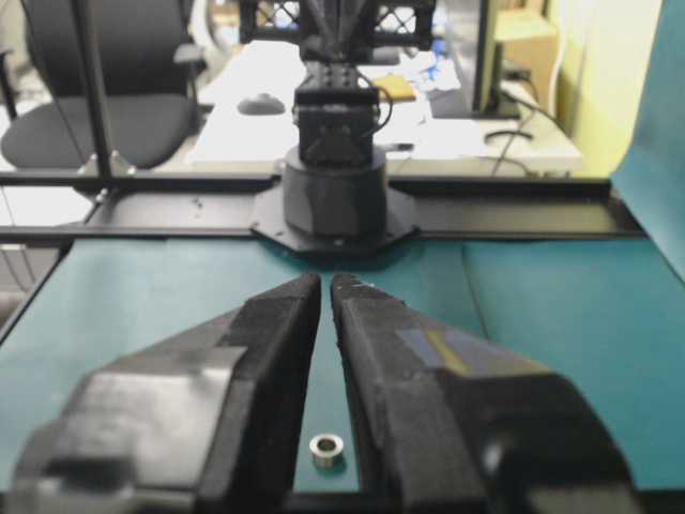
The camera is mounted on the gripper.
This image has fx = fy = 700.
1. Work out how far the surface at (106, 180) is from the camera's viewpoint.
About 74.2 cm from the camera.
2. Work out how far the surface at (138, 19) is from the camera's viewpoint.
About 178.0 cm from the camera.
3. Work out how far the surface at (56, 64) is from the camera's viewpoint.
About 179.6 cm from the camera.
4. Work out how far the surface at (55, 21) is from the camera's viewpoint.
About 174.3 cm from the camera.
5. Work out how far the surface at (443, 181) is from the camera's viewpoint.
About 71.7 cm from the camera.
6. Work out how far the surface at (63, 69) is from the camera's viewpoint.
About 180.3 cm from the camera.
